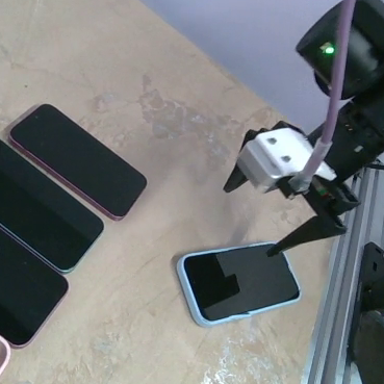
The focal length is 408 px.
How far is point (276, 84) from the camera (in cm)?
73.7
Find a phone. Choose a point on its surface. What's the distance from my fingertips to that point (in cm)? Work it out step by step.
Where the fingertips would meet: pixel (169, 335), depth ≈ 9.5 cm
Phone: pixel (242, 280), depth ≈ 44.6 cm
Forward = object depth - fingertip depth = 44.6 - 9.5 = 35.1 cm
Right of the fingertips ≈ 8.5 cm
Down from the fingertips ≈ 6.3 cm
Distance = sqrt(forward^2 + right^2 + down^2) = sqrt(35.1^2 + 8.5^2 + 6.3^2) = 36.7 cm
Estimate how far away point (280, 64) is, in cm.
71.2
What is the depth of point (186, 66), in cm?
64.0
